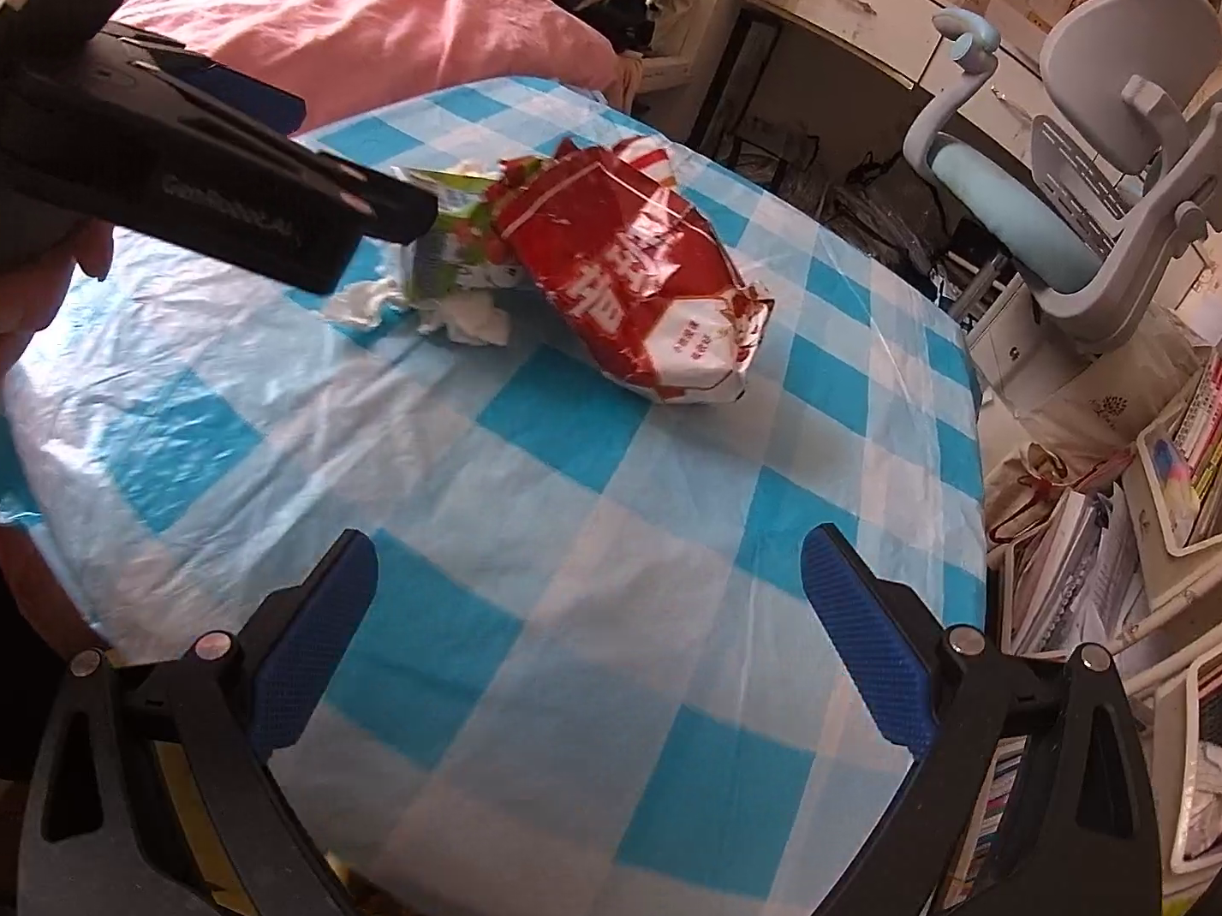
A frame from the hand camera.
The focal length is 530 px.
(1) What is the length of the red snack bag at (619, 252) at its widest or tallest, whichever is longer? Report lengths in cm. Tell me briefly.
Solution: It's 11.9 centimetres long.
(2) Work out how far the red snack bag at (619, 252) is from the camera's viewpoint. Report lengths in cm. Tell me briefly.
Solution: The camera is 20.6 centimetres from the red snack bag at (619, 252).
